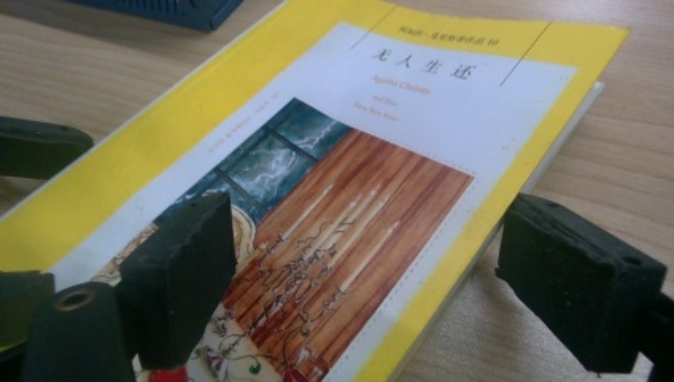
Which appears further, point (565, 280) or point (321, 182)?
point (321, 182)

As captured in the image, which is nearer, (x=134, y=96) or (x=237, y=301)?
(x=237, y=301)

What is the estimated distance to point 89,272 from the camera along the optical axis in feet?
0.325

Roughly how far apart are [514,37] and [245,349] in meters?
0.135

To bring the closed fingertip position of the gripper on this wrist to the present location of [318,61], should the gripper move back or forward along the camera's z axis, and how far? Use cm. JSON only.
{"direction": "forward", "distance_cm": 3.8}

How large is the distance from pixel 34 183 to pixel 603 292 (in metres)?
0.214

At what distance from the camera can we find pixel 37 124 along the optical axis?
0.462 feet

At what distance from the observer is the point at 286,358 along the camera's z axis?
7.8 centimetres

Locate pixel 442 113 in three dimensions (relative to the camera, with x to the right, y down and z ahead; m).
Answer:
(0.034, -0.024, 0.110)

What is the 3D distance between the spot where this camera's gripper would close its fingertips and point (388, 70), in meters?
0.059

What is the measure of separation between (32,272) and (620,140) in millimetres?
195

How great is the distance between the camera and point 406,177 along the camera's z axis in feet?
0.322

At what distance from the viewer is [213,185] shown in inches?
4.38

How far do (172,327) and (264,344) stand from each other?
2.6 centimetres

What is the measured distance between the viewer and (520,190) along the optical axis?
0.089 m

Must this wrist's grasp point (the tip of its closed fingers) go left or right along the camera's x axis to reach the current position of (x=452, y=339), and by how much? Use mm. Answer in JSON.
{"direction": "right", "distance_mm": 26}

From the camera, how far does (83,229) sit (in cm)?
12.2

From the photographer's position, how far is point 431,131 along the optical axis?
106 millimetres

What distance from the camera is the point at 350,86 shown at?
134 millimetres

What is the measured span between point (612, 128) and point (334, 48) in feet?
0.379

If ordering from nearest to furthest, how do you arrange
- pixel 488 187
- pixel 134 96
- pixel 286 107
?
pixel 488 187 → pixel 286 107 → pixel 134 96

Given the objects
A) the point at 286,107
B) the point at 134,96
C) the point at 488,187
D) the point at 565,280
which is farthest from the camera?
the point at 134,96

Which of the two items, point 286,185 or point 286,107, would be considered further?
point 286,107

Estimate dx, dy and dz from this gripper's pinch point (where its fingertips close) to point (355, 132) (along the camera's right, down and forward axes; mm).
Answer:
(-3, -26, 2)

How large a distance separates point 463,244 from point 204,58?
170 mm

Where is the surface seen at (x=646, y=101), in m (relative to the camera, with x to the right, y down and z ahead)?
(0.120, -0.035, 0.133)

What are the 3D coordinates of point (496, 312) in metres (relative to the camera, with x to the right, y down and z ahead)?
(0.049, 0.037, 0.105)
